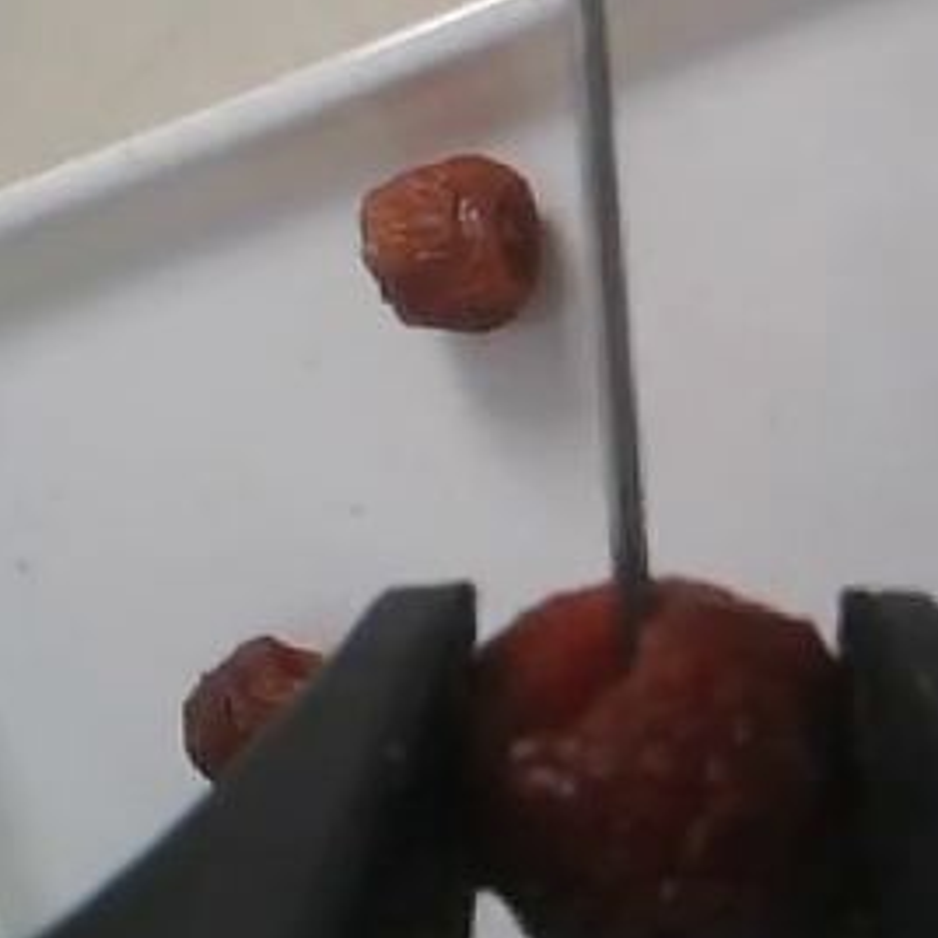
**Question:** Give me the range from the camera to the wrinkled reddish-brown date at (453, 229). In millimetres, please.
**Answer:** The camera is 238 mm from the wrinkled reddish-brown date at (453, 229).

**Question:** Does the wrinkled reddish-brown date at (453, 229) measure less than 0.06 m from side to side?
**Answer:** yes

